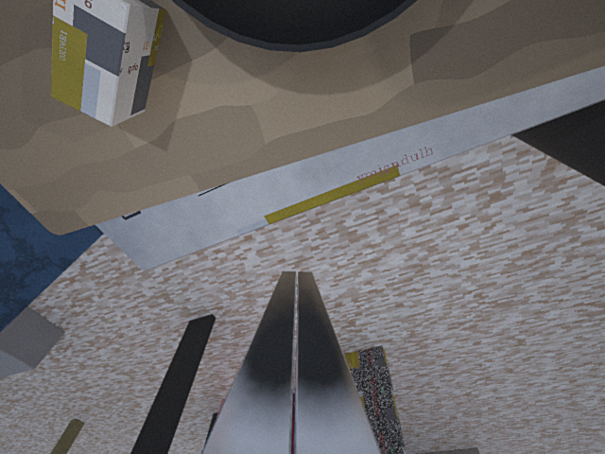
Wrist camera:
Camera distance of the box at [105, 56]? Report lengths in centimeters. roughly 14.0 centimeters
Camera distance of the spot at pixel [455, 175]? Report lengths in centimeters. roughly 91.3 centimeters
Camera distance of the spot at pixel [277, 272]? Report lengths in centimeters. roughly 119.8 centimeters
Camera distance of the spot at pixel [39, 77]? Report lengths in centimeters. roughly 18.3 centimeters
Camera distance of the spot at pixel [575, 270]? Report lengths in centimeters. roughly 111.6 centimeters
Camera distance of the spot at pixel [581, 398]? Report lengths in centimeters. roughly 166.5 centimeters
